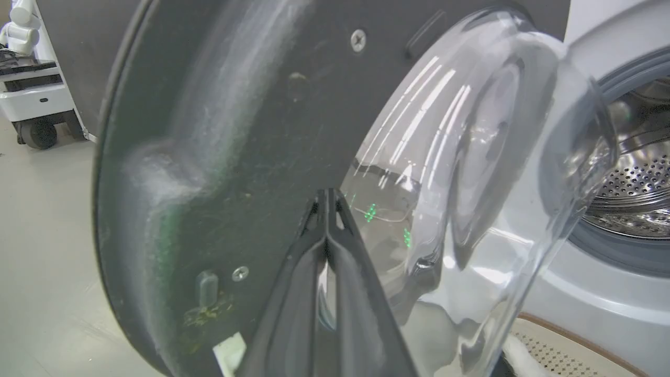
(1) Quick check: how far is the spot at (592, 49) from the spot at (587, 226) in cm? Reply in plain English.
Solution: The segment joining the spot at (592, 49) and the spot at (587, 226) has a length of 28.0 cm.
(2) Quick check: how far is the spot at (572, 341) from the spot at (547, 309) in cm? Reply in plain English.
Solution: The segment joining the spot at (572, 341) and the spot at (547, 309) has a length of 6.9 cm.
(3) Quick check: how far is the spot at (555, 313) from the spot at (574, 237) in cm? Reply in plain English.
Solution: The segment joining the spot at (555, 313) and the spot at (574, 237) has a length of 16.4 cm.
(4) camera to the spot at (555, 313) distance pls
(Unit: cm) Reply in plain English.
Solution: The range from the camera to the spot at (555, 313) is 46.3 cm.
(5) The spot at (572, 341) is how far from the camera in cm? Reply in plain English.
Solution: The distance from the camera to the spot at (572, 341) is 45.0 cm.
(6) Range to the spot at (592, 49) in cm? Reply in plain English.
Solution: By my estimate, the spot at (592, 49) is 31.6 cm from the camera.
(7) How far does the camera sit from the spot at (574, 237) in cm? Reply in plain English.
Solution: The spot at (574, 237) appears at a camera distance of 41.4 cm.
(8) From the camera, how far is the spot at (559, 262) in cm? Reply in plain English.
Solution: Measured from the camera, the spot at (559, 262) is 44.2 cm away.
